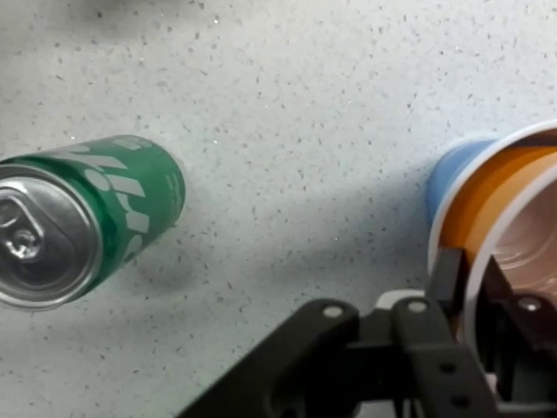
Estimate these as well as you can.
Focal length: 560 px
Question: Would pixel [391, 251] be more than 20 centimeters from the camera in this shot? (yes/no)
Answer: Yes.

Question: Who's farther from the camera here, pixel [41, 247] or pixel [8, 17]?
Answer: Pixel [8, 17].

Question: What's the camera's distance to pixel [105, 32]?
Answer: 30.4 centimeters.

